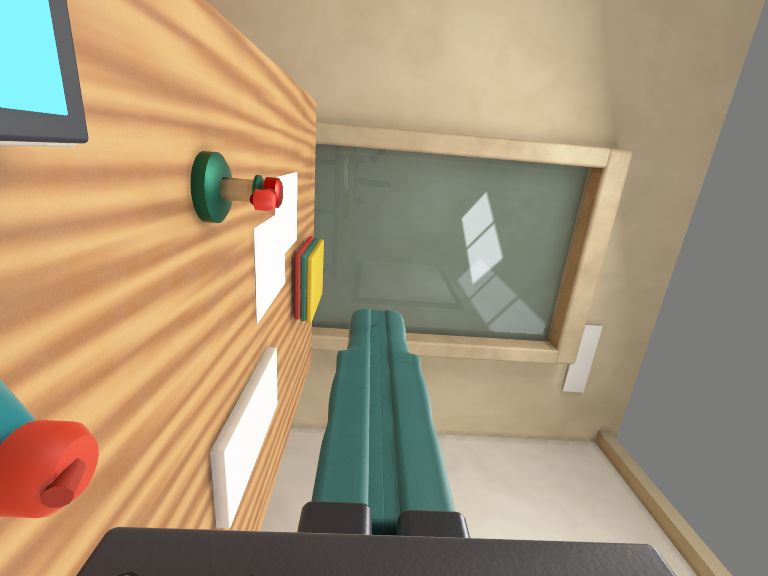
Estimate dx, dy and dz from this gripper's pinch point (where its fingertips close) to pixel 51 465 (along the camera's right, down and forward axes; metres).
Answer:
(-0.096, 0.036, -0.053)

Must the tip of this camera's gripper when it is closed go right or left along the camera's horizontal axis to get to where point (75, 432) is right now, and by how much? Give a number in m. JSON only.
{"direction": "left", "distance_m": 0.096}

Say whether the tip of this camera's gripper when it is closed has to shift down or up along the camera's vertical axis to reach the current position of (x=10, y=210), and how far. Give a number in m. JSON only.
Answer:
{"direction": "up", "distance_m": 0.074}

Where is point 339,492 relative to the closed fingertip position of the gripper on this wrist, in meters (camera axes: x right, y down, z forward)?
(-0.005, 0.022, -0.093)

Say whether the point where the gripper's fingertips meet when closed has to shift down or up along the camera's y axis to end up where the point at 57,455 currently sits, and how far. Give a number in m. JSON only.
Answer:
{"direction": "down", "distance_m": 0.034}

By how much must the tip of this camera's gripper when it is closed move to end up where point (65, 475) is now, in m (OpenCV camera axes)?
(-0.093, 0.040, -0.050)

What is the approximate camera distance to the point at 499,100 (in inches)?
95.91

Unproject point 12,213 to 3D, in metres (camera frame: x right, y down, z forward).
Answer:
(-0.274, -0.055, 0.284)

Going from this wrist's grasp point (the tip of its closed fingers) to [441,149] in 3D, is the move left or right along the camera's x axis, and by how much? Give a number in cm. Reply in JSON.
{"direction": "right", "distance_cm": 35.2}

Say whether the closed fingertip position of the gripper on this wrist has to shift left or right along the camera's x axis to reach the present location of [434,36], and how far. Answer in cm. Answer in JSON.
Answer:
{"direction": "right", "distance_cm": 30.6}

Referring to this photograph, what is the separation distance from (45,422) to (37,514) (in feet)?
0.087

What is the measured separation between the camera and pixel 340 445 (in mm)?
86

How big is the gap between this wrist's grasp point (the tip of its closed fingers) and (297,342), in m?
1.498

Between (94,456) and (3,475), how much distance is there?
0.079 feet

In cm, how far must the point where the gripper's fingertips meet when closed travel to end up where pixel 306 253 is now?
125.3

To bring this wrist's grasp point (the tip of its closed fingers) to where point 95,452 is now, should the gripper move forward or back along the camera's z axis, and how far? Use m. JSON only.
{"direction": "back", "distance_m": 0.035}

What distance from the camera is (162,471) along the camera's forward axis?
536mm

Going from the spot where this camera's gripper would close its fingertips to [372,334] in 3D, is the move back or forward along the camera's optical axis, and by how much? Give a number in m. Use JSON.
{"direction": "back", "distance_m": 0.026}

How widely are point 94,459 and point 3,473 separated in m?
0.025

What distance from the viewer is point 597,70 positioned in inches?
94.26
